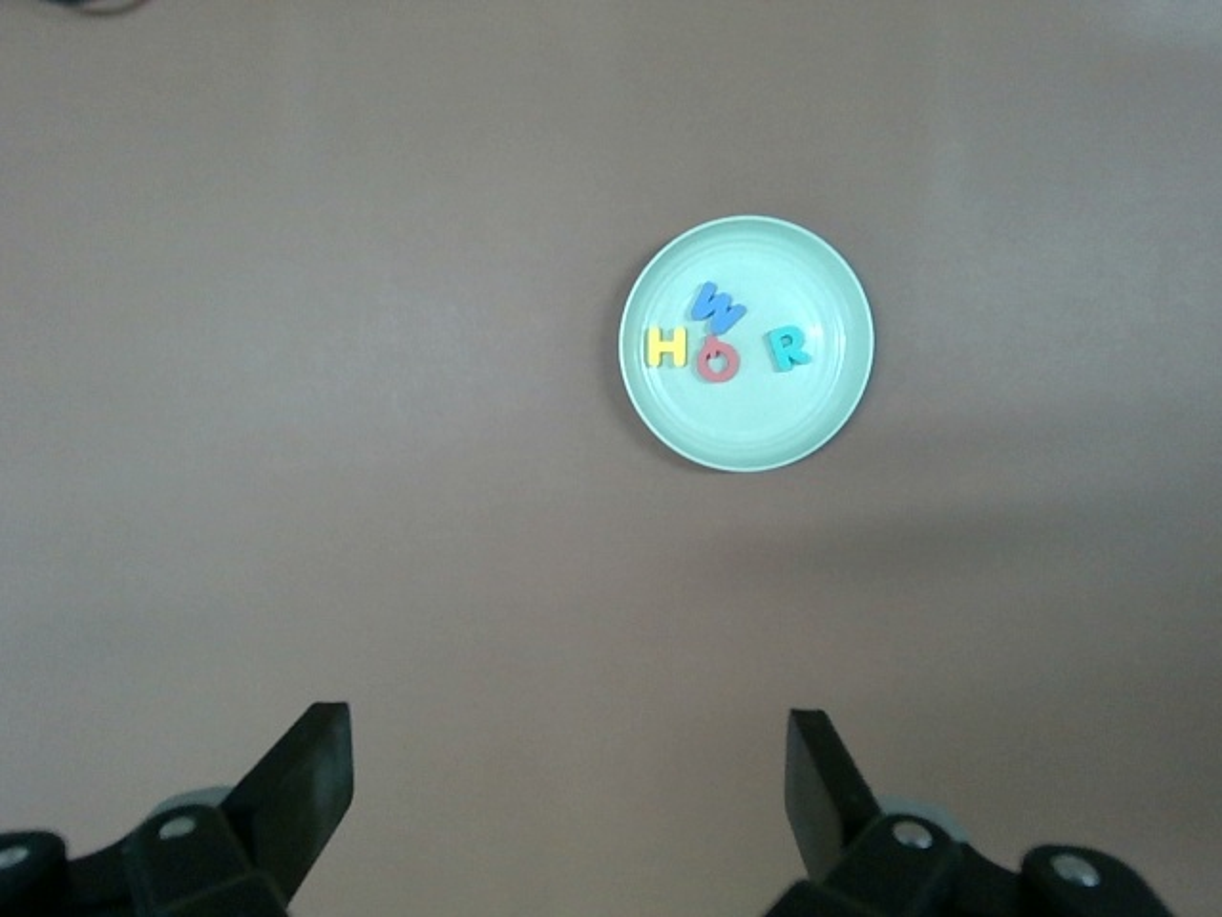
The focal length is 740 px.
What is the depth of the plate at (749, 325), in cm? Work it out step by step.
Physical span: about 20.0 cm
Edge pixels: (746, 216), (746, 470)
Span in pixels = 470 - 216 = 254 px
Distance from the camera = focal length * physical span / span in pixels = 740 * 20.0 / 254 = 58.3 cm
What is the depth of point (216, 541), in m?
0.640
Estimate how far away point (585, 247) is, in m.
0.607
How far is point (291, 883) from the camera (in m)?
0.121
